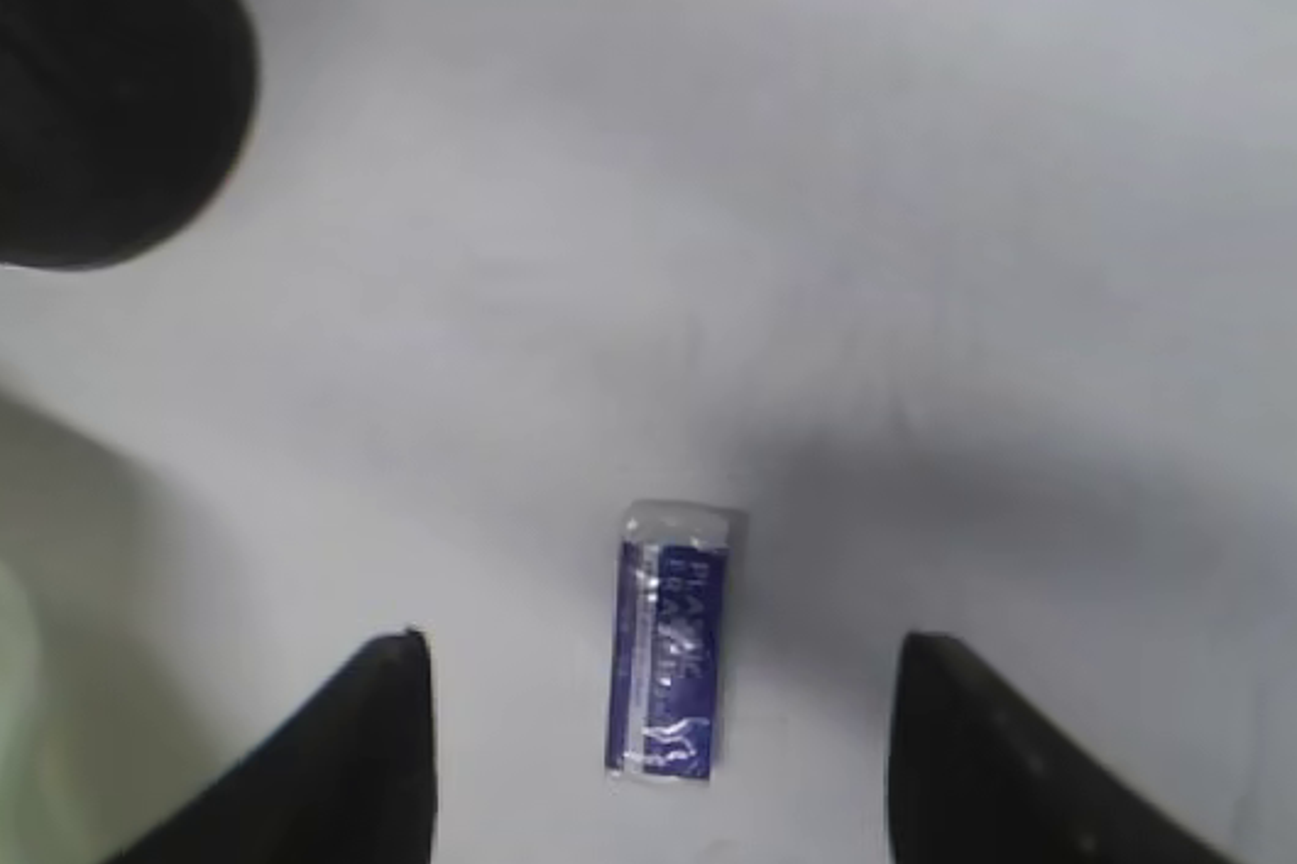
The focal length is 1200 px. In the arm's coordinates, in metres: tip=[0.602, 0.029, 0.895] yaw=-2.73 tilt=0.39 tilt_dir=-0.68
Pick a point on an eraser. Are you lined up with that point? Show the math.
Eraser: at (674, 642)
Going straight down, the gripper lands at: (761, 561)
Gap right in the picture ≈ -0.016 m
Gap up in the picture ≈ -0.014 m
Picture right, in the arm's axes = (cos(yaw), sin(yaw)) = (cos(-2.73), sin(-2.73)) = (-0.916, -0.400)
Picture up, in the arm's axes = (-sin(yaw), cos(yaw)) = (0.400, -0.916)
Move = gap right × picture right + gap up × picture up = -0.016 × (-0.916, -0.400) + (-0.014) × (0.400, -0.916) = (0.009, 0.019) m
Goal = tip + move = (0.602, 0.029) + (0.009, 0.019) = (0.611, 0.048) m
Length of the move = √(0.009² + 0.019²) = 0.021 m
Lined up (within 0.02 m)? 0.021 ≥ 0.02, so no
